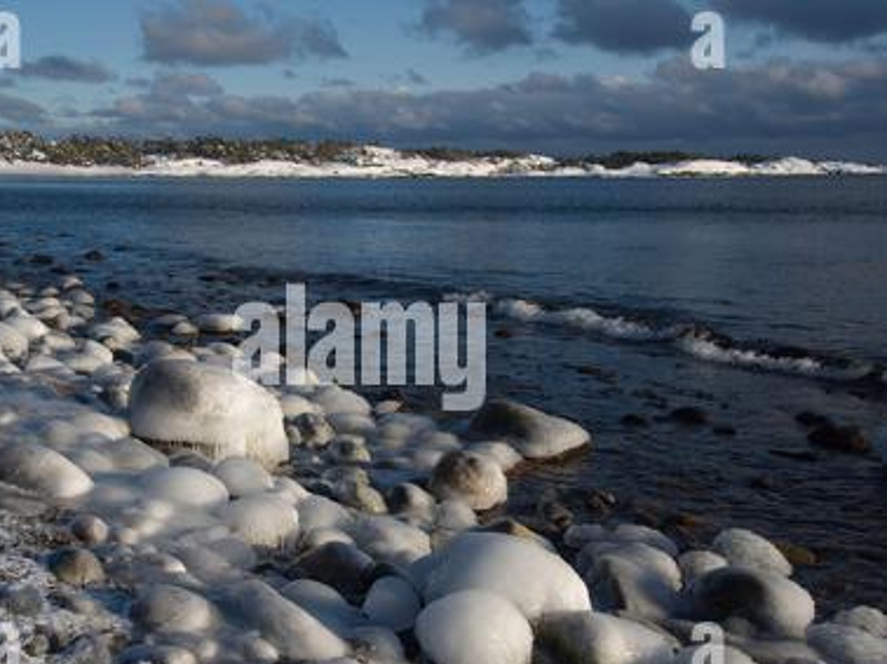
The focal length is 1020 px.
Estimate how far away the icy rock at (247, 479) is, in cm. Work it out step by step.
Opposite edges: (216, 476), (273, 476)
Actual size ≈ 38.7 cm
Size in pixels = 273 − 216 = 57 px
Distance = focal length × actual size ÷ size in pixels = 1020 × 38.7 ÷ 57 = 692.5 cm
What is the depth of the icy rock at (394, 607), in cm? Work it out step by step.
Opposite edges: (367, 592), (418, 612)
Actual size ≈ 27.3 cm
Size in pixels = √((418 − 367)² + (612 − 592)²) = 55 px
Distance = focal length × actual size ÷ size in pixels = 1020 × 27.3 ÷ 55 = 506.3 cm
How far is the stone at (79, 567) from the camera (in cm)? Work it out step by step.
Opposite edges: (48, 567), (103, 567)
Actual size ≈ 27.6 cm
Size in pixels = 103 − 48 = 55 px
Distance = focal length × actual size ÷ size in pixels = 1020 × 27.6 ÷ 55 = 511.9 cm
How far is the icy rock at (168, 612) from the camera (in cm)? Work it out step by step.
Opposite edges: (131, 610), (216, 611)
Actual size ≈ 39.4 cm
Size in pixels = √((216 − 131)² + (611 − 610)²) = 85 px
Distance = focal length × actual size ÷ size in pixels = 1020 × 39.4 ÷ 85 = 472.8 cm
